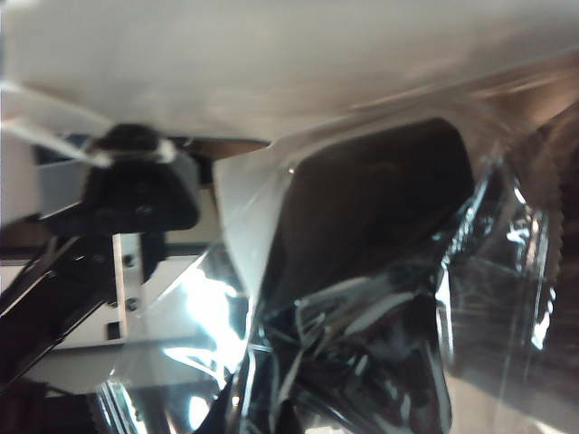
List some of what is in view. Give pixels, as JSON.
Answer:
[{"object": "mask", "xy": [362, 297]}]

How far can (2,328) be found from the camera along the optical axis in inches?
12.17
